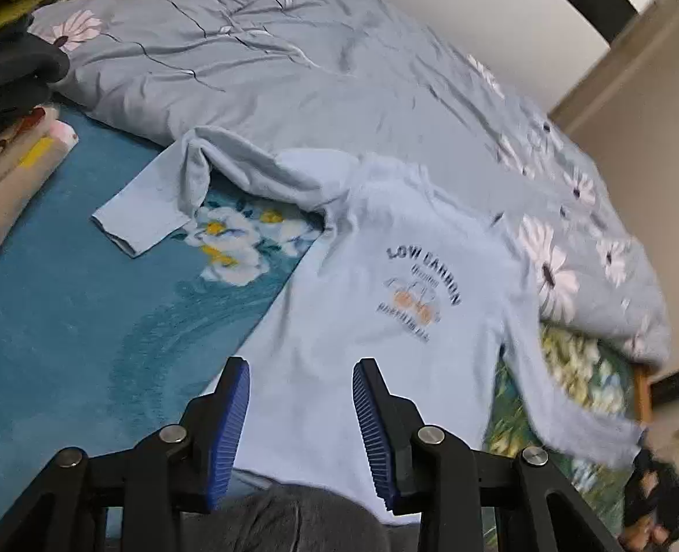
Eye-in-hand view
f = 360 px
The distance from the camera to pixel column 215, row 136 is 394 mm.
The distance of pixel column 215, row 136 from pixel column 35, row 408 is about 367 mm.
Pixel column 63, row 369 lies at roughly 257 mm from the camera.
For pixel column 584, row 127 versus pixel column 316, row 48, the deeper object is pixel column 584, row 127.
